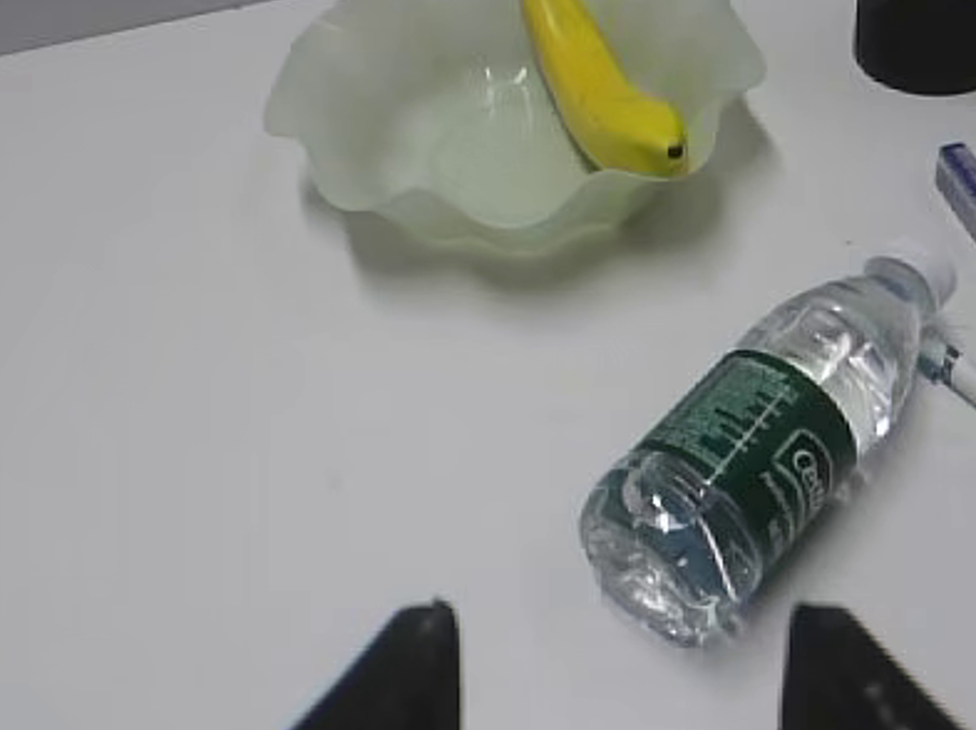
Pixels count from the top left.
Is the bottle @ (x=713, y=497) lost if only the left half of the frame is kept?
yes

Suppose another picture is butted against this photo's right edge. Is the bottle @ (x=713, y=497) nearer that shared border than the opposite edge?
yes

